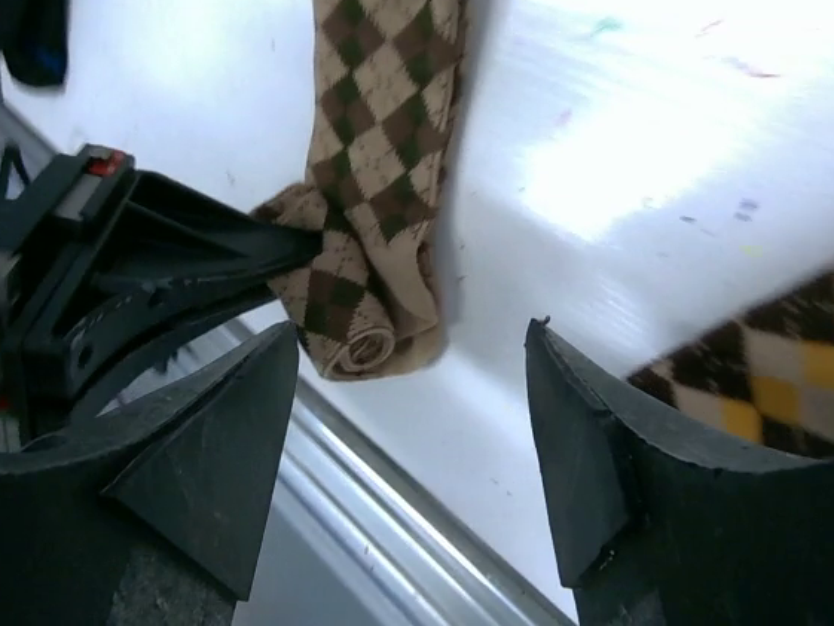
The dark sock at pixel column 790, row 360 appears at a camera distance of 155 mm.
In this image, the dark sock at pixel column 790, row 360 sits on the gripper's right.
